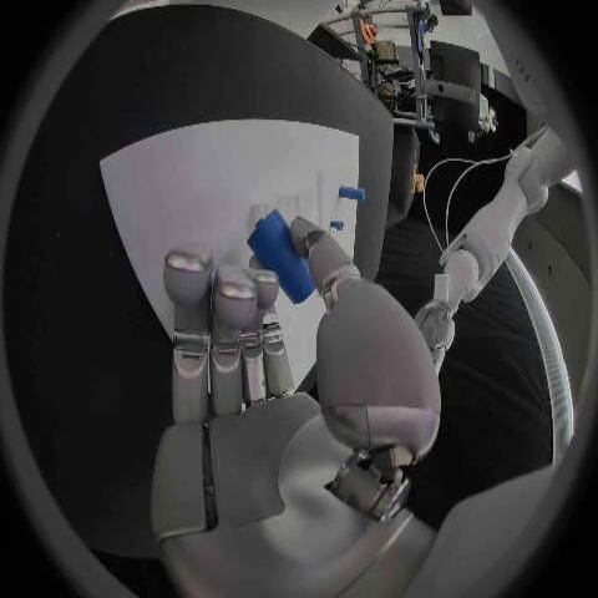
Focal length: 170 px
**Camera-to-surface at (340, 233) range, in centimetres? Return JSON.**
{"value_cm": 29.9}

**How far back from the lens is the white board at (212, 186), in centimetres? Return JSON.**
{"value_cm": 11.3}

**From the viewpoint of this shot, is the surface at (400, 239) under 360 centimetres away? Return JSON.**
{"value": true}

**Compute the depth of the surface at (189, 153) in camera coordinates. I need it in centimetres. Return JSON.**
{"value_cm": 9.1}

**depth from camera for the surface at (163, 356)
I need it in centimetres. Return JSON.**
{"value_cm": 12.3}

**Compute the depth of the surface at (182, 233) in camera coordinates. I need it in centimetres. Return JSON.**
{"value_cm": 10.7}

